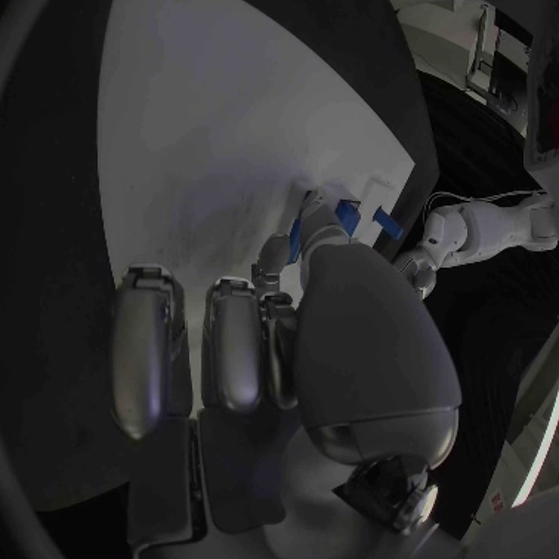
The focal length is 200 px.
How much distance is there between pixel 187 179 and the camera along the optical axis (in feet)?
0.292

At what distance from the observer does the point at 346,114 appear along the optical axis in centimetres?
12.8

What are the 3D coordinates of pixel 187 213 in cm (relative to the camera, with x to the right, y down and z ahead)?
(-5.0, -2.8, 9.9)

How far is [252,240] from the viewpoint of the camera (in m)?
0.144

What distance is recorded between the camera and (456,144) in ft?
2.681

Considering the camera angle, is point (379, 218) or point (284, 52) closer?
point (284, 52)

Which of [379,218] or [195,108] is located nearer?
[195,108]

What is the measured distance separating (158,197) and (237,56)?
0.212 ft

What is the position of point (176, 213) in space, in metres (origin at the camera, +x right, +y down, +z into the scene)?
(-0.055, -0.027, 0.095)

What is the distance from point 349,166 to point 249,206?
106 mm

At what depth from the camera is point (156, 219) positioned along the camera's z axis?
8.9 cm

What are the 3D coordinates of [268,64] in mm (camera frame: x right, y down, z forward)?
(-8, -87, 78)

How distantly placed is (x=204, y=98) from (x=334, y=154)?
4.32 inches

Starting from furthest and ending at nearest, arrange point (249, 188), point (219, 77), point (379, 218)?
point (379, 218) → point (249, 188) → point (219, 77)

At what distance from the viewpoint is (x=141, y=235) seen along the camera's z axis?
8.8 cm

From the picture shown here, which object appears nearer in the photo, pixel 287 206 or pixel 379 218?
pixel 287 206

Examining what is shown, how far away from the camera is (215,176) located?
98 mm

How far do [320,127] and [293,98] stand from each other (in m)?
0.032

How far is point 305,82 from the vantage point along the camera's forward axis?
0.311ft

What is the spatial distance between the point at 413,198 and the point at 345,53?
0.414 m

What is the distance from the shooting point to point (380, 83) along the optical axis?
0.423 ft

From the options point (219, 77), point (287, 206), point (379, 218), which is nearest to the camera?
point (219, 77)

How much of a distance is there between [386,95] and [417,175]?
0.269 meters
